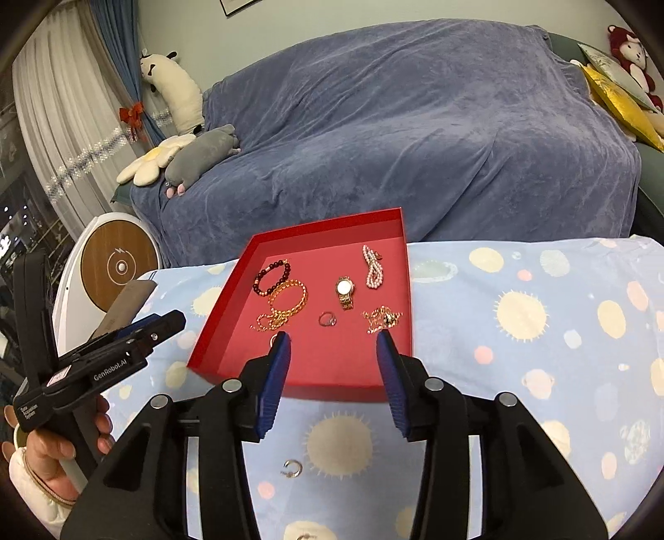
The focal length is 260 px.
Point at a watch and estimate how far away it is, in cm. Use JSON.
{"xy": [344, 285], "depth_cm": 31.0}
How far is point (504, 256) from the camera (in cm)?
28.0
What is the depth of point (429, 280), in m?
0.29
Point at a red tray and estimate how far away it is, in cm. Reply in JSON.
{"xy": [333, 360], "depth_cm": 25.8}
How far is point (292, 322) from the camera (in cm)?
31.4
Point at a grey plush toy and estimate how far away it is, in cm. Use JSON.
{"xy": [220, 143], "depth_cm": 108.4}
